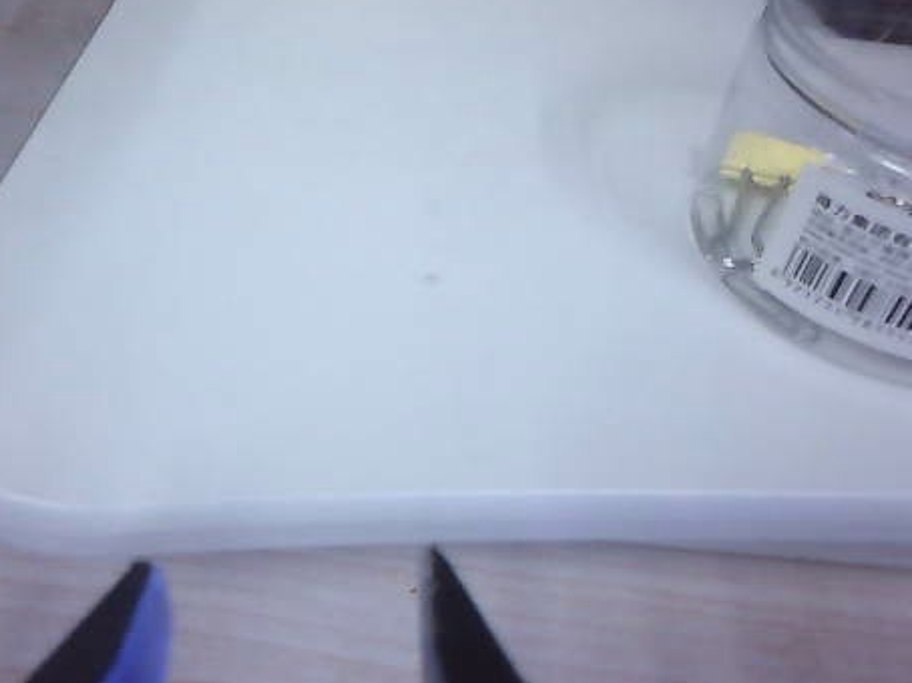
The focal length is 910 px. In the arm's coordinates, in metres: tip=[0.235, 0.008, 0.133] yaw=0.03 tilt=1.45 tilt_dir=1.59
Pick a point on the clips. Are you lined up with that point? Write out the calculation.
Clips: at (768, 159)
Where the gripper would land if lowered straight down: below the image
Gap right in the image ~ 0.099 m
Gap up in the image ~ 0.124 m
Image right, in the arm's axes = (cos(yaw), sin(yaw)) = (cos(0.03), sin(0.03)) = (1.000, 0.030)
Image up, in the arm's axes = (-sin(yaw), cos(yaw)) = (-0.030, 1.000)
Move = gap right * image right + gap up * image up = 0.099 * (1.000, 0.030) + 0.124 * (-0.030, 1.000) = (0.095, 0.127) m
Goal = tip + move = (0.235, 0.008) + (0.095, 0.127) = (0.330, 0.135) m
Distance to move = sqrt(0.095**2 + 0.127**2) = 0.159 m
Lined up (within 0.02 m)? 0.159 >= 0.02, so no
